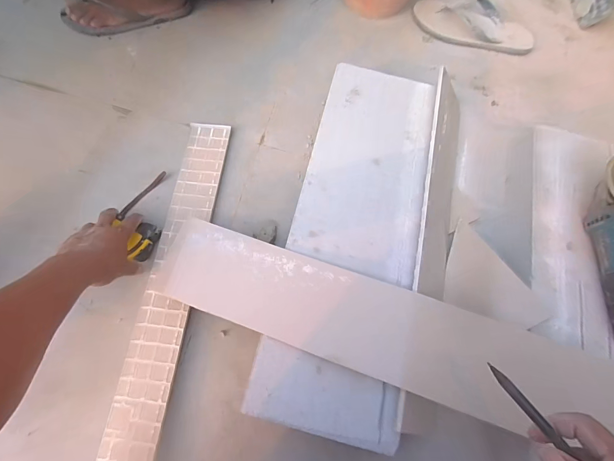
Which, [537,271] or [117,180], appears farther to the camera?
[117,180]

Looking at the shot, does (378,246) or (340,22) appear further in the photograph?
(340,22)

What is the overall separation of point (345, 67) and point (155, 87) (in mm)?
382

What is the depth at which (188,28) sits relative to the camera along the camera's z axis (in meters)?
0.73

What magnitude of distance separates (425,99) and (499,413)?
490mm

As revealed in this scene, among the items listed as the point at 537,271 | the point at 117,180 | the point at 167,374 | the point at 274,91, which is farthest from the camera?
the point at 274,91

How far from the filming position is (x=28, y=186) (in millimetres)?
568

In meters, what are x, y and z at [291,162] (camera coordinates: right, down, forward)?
(-0.029, -0.127, 0.634)

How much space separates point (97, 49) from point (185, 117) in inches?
9.15

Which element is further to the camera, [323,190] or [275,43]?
[275,43]

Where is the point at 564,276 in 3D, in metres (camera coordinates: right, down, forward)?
(0.383, 0.068, 0.529)

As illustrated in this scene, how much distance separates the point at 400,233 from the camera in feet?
1.72

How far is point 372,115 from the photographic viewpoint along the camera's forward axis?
1.955 feet

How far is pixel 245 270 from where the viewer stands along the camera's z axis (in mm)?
479

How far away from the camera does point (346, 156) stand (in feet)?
1.85

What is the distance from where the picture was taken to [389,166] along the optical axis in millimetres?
561

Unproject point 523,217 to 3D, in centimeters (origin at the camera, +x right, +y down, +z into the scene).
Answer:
(35.3, -2.2, 57.8)

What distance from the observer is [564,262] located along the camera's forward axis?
53.5cm

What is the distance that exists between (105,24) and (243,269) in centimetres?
62.0

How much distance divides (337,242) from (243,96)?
1.283 feet

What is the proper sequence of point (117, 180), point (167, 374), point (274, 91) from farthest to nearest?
1. point (274, 91)
2. point (117, 180)
3. point (167, 374)

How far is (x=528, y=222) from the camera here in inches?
22.16

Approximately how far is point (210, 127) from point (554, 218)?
59.7cm
